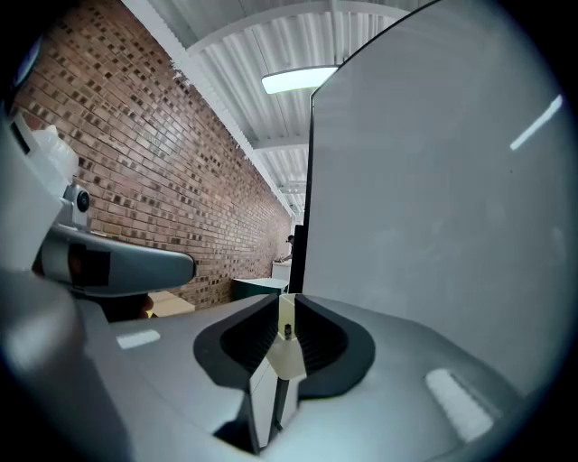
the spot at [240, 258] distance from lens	1951 mm
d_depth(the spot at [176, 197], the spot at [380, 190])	751 mm
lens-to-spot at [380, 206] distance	187 mm
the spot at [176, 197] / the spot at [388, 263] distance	1368 mm
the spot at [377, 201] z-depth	193 mm
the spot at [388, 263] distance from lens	163 mm
